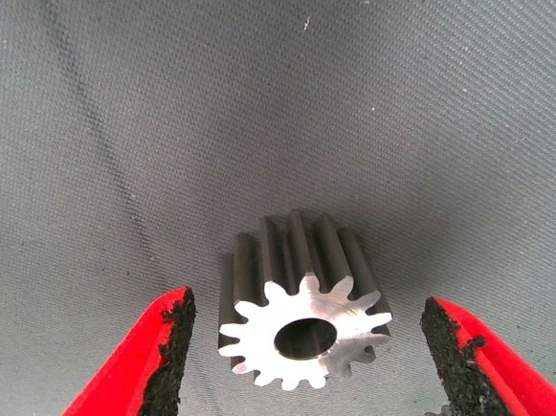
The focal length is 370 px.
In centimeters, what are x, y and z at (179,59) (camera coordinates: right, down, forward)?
(-2.0, -2.9, 7.4)

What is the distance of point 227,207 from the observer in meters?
0.09

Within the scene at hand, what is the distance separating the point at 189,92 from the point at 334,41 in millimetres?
31

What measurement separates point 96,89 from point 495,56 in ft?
0.28

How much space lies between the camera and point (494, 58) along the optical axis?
8.0cm

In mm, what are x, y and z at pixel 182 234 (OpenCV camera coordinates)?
(-25, 7, 96)

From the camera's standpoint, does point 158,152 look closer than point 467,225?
Yes

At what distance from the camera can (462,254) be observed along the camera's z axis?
11.0 cm

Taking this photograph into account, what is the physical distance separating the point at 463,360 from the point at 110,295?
9.1cm

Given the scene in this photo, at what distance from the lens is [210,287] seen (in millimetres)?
107

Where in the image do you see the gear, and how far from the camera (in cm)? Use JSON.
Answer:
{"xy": [340, 314], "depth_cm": 8.2}

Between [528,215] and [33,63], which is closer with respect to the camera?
[33,63]

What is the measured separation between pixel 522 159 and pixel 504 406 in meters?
0.06

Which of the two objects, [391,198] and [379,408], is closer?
[391,198]

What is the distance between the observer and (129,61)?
7.3 centimetres

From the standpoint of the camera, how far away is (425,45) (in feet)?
0.25

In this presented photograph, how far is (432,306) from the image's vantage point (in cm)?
9.7

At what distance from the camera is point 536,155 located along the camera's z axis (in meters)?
0.09
